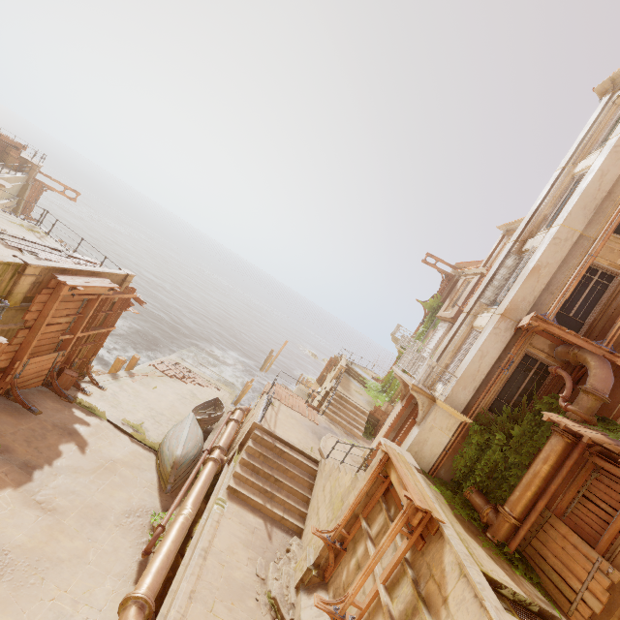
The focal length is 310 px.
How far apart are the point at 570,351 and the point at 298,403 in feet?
39.8

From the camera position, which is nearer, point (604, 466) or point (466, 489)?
point (604, 466)

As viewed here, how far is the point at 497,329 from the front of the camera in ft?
37.1

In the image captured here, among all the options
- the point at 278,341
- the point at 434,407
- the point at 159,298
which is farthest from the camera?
the point at 278,341

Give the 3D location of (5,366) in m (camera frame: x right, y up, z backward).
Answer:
(-10.12, -1.88, -10.30)

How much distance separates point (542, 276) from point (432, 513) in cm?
957

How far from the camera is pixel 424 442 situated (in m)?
11.4

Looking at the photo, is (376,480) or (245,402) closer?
(376,480)

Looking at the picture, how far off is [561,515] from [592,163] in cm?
1284

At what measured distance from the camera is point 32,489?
8.20m

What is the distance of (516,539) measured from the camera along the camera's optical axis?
333 inches

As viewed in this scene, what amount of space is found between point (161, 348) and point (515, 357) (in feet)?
99.7

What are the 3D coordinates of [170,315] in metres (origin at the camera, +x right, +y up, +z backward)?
(-19.30, -0.73, -42.75)

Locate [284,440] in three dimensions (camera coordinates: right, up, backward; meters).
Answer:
(-1.02, -5.18, -12.34)

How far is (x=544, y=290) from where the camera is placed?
36.6ft

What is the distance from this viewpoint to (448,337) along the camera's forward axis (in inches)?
568

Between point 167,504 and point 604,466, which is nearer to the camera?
point 604,466

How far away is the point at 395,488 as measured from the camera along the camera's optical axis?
662 cm

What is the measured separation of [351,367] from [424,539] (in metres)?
23.9

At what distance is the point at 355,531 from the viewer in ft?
25.0

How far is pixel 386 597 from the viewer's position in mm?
5602

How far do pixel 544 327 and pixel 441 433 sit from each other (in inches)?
195

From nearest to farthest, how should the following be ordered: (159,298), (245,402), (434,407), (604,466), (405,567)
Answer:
(405,567), (604,466), (434,407), (245,402), (159,298)
